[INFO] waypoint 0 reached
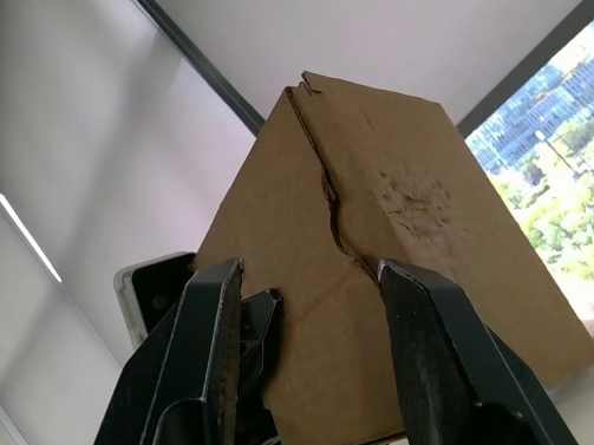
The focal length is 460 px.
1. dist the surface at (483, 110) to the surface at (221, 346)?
83.9 centimetres
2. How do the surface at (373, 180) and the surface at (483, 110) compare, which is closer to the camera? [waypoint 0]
the surface at (373, 180)
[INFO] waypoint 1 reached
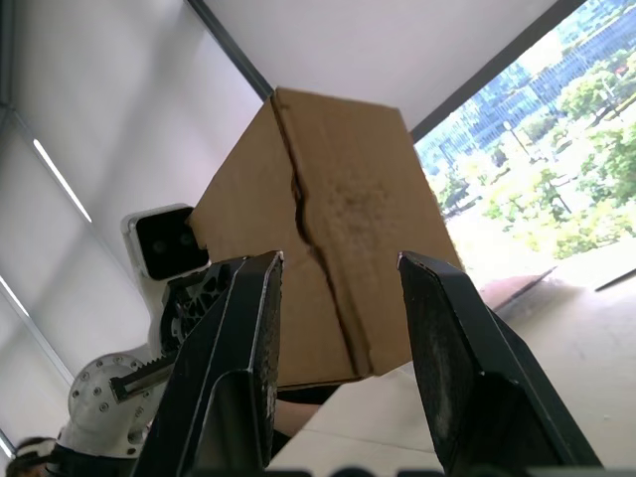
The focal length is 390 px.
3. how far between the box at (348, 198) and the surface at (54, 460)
27.4 centimetres
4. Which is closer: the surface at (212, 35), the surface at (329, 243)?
the surface at (329, 243)
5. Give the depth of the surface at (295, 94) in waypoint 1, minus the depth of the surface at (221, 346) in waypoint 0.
5.5 centimetres
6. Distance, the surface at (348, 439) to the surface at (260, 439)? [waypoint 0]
6.1 centimetres
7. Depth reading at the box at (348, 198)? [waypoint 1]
12.4 centimetres
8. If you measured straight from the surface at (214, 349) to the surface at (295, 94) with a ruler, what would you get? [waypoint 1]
9.0 centimetres
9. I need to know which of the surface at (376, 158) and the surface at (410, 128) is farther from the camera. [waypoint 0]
the surface at (410, 128)
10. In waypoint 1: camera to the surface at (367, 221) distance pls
12.5 centimetres
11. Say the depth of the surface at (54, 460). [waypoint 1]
25.2 centimetres
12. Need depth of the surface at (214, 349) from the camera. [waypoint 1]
6.2 centimetres
